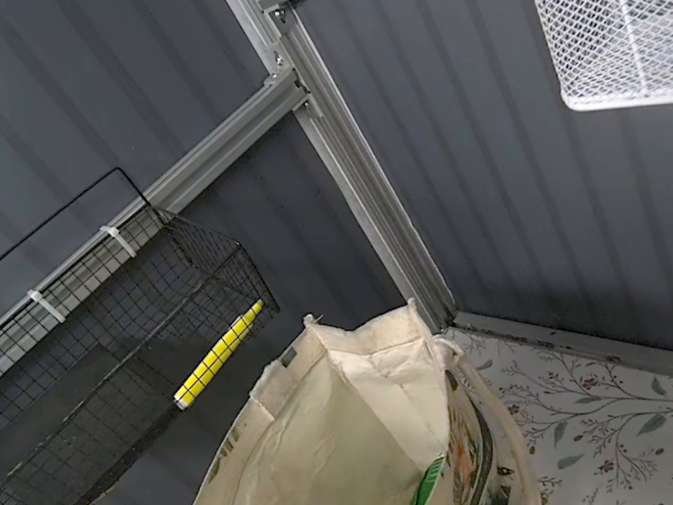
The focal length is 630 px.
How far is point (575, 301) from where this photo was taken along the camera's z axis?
0.73 m

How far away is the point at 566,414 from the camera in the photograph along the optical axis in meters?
0.65

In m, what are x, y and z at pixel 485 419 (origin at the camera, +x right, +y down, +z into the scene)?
(0.129, 0.135, 0.510)

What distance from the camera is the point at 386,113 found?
0.76 m

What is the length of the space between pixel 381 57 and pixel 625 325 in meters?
0.39

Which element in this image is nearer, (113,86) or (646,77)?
(646,77)

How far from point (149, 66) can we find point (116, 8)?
2.11 inches

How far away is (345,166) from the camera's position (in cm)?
82.5

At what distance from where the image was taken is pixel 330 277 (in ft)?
2.76

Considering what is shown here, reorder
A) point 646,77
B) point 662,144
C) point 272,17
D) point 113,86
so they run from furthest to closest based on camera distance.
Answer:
point 272,17, point 113,86, point 662,144, point 646,77

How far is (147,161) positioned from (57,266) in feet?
0.44

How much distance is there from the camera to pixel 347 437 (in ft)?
1.99

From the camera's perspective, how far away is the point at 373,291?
887 mm

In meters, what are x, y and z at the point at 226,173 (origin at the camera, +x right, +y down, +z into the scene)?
(-0.118, -0.079, 0.757)

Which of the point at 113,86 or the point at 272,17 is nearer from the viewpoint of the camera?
the point at 113,86

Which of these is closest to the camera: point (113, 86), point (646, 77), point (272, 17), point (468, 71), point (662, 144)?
point (646, 77)

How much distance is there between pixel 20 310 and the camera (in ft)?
2.05

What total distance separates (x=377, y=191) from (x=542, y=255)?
239 millimetres

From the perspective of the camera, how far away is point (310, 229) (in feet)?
2.70

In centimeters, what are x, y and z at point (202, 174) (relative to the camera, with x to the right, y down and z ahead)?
(-13.7, -7.3, 72.0)

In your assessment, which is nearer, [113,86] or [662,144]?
[662,144]

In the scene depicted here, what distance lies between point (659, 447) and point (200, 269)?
0.52 m

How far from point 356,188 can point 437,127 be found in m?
0.17
